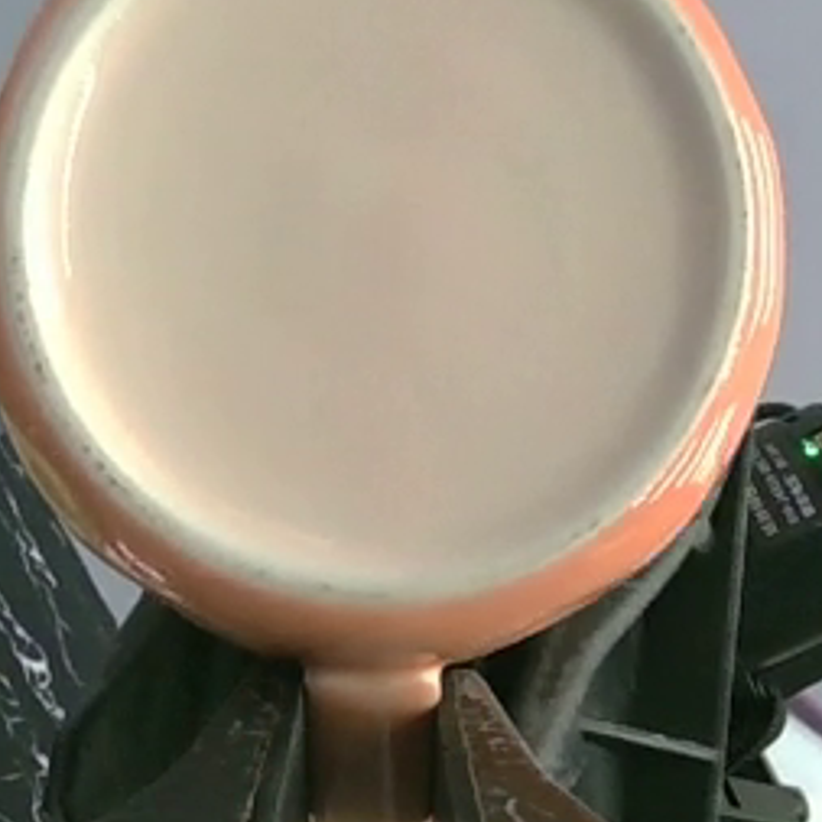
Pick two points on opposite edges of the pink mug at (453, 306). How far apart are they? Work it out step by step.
Real size ~ 7.8 cm
Endpoints: (90, 541), (759, 110)
Apparent size = sqrt((759 - 90)**2 + (541 - 110)**2) = 796 px
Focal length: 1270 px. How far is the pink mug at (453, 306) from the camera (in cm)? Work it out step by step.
Distance = focal length * real size / apparent size = 1270 * 7.8 / 796 = 12.4 cm
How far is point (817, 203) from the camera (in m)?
0.76
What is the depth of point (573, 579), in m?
0.12
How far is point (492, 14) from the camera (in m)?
0.12
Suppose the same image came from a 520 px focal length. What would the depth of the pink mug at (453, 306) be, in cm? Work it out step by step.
Distance = focal length * real size / apparent size = 520 * 7.8 / 796 = 5.1 cm
